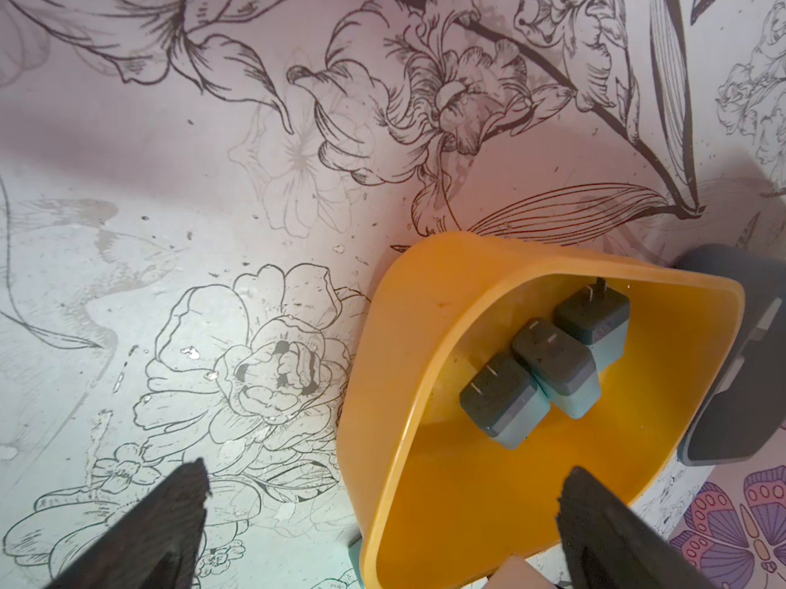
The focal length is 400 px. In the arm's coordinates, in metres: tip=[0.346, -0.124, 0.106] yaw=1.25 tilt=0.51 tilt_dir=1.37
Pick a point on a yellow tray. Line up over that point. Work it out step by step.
Yellow tray: pixel (454, 501)
Going straight down, the gripper lands at: (278, 305)
Error right in the image ≈ 0.079 m
Error up in the image ≈ -0.128 m
Image right, in the arm's axes = (cos(yaw), sin(yaw)) = (cos(1.25), sin(1.25)) = (0.315, 0.949)
Image up, in the arm's axes = (-sin(yaw), cos(yaw)) = (-0.949, 0.315)
Move = error right · image right + error up · image up = 0.079 · (0.315, 0.949) + (-0.128) · (-0.949, 0.315) = (0.146, 0.035) m
New position = tip + move = (0.346, -0.124) + (0.146, 0.035) = (0.492, -0.089) m
Length of the move = √(0.146² + 0.035²) = 0.150 m
Lined up already (within 0.02 m)? 0.150 ≥ 0.02, so no
